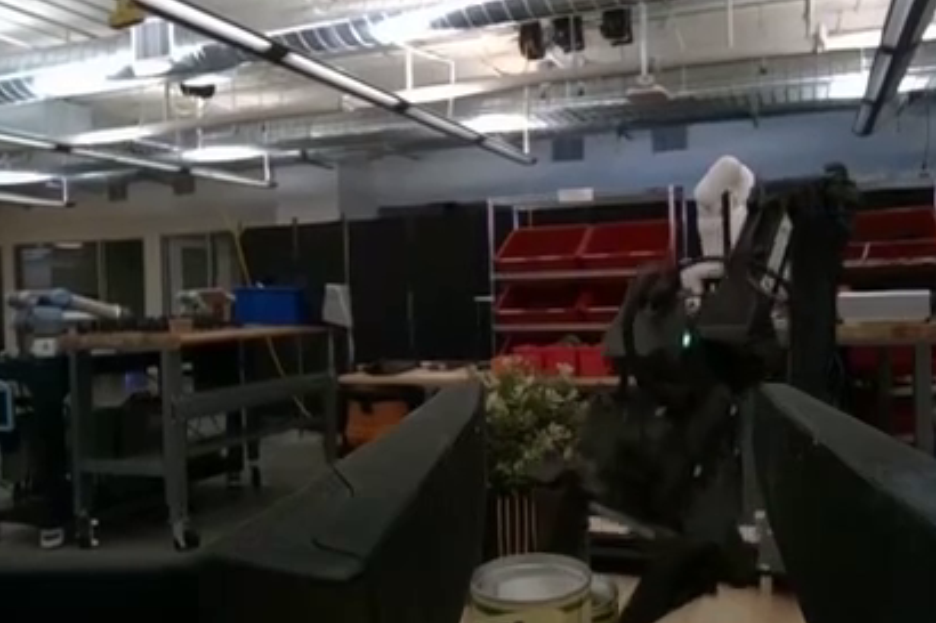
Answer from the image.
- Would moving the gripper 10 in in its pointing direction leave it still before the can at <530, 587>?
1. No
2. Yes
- 1
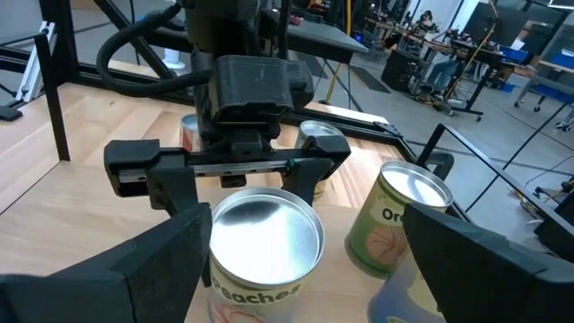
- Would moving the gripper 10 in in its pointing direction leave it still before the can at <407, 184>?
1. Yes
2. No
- 2
